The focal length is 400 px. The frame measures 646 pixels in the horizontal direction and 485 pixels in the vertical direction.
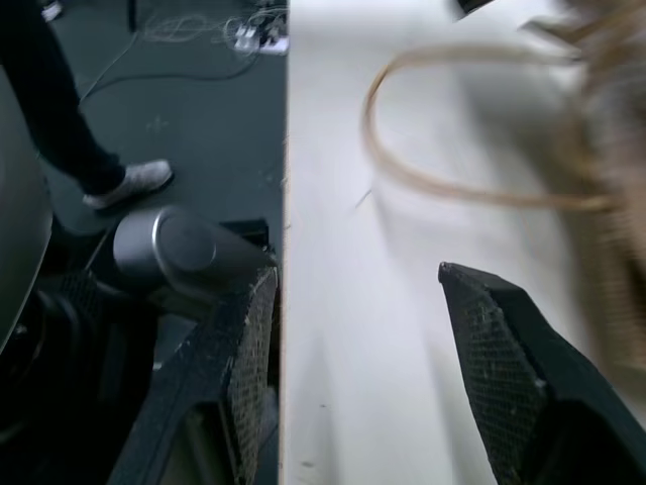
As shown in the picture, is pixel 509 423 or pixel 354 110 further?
pixel 354 110

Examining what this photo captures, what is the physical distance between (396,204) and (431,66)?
0.389 ft

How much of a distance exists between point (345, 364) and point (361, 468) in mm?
37

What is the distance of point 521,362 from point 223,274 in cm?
34.4

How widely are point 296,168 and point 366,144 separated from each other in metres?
0.042

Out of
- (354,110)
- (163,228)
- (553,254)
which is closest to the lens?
(553,254)

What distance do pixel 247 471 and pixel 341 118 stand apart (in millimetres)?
206

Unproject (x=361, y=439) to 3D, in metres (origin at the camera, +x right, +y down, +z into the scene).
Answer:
(0.016, 0.069, 0.142)

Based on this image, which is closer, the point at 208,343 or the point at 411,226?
the point at 208,343

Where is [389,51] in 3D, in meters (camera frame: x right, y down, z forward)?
(0.049, -0.132, 0.271)

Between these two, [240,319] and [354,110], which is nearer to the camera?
[240,319]

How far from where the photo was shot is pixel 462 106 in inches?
9.36

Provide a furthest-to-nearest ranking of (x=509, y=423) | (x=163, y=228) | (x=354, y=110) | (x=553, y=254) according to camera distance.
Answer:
(x=163, y=228)
(x=354, y=110)
(x=553, y=254)
(x=509, y=423)

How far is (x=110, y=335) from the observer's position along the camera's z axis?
0.306m

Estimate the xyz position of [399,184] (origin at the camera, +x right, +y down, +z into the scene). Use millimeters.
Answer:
(42, -31, 209)

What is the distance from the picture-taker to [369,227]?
0.196 metres

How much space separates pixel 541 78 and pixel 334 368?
0.224 m

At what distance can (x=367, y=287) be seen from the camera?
0.179 m

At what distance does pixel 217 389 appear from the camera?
6.1 centimetres

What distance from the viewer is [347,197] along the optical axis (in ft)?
0.681

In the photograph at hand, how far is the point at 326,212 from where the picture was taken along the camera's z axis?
0.668 ft

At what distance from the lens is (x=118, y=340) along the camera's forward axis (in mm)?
310

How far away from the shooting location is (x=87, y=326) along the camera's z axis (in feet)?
0.964
